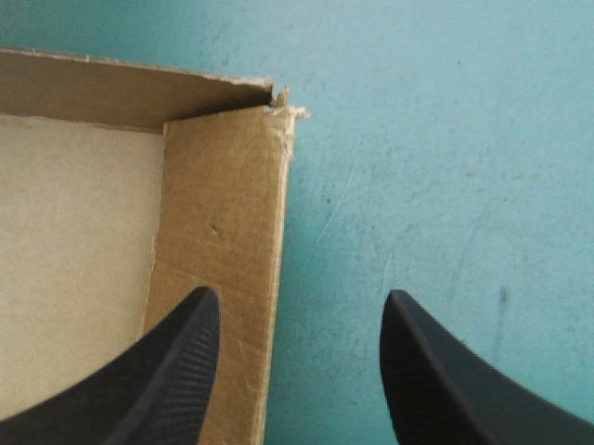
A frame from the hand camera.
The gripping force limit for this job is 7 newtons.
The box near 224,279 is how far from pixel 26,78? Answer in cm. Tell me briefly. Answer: About 12.1cm, straight-line.
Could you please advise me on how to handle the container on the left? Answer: Please grip its thin wall gently so that the cardboard doesn't bend or tear.
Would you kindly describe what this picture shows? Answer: The picture shows part of an open, empty-looking cardboard box on a worn teal surface, with two dark, blurry gripper fingers at the bottom edge.
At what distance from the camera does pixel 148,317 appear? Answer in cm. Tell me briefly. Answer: Maybe 26.2cm.
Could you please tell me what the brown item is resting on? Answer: The cardboard box is resting on a teal surface.
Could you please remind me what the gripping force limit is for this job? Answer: 7 newtons.
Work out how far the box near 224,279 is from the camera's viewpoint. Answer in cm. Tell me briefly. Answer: 19.3cm.
